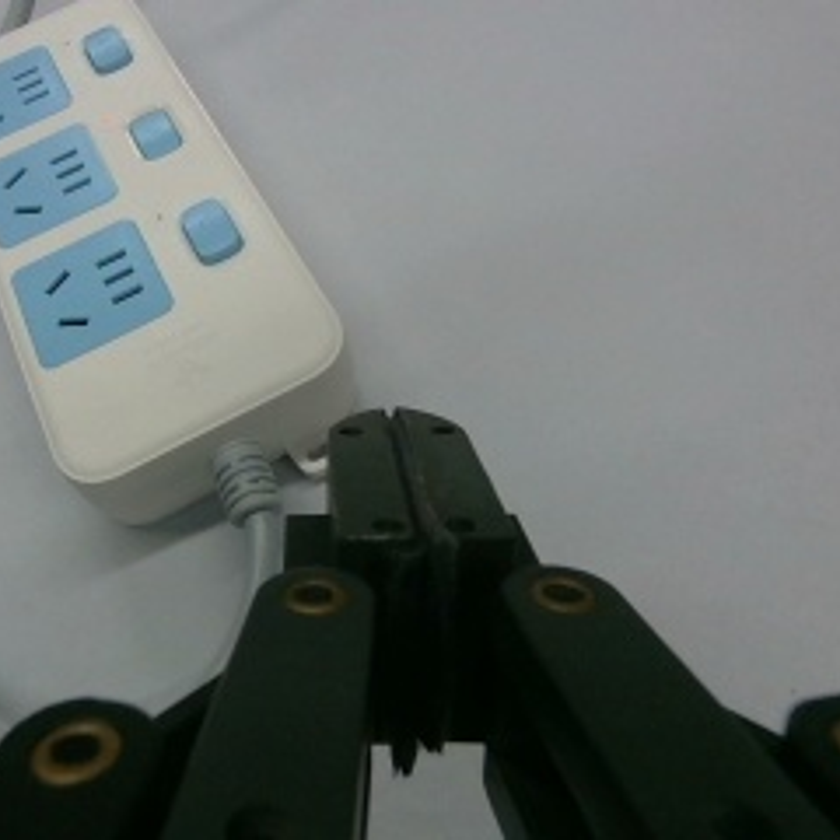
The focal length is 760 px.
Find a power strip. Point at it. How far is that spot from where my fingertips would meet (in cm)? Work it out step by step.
Where the fingertips would meet: at (393, 471), depth ≈ 11.4 cm
Power strip: at (131, 264), depth ≈ 18.6 cm
Ahead = object depth − fingertip depth = 18.6 − 11.4 = 7.2 cm
Right of the fingertips ≈ -5.8 cm
Down from the fingertips ≈ -4.6 cm
Total distance = √(ahead² + right² + down²) = √(7.2² + (-5.8)² + (-4.6)²) = 10.3 cm
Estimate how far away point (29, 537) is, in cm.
18.8
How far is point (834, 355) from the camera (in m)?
0.18
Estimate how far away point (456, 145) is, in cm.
22.9
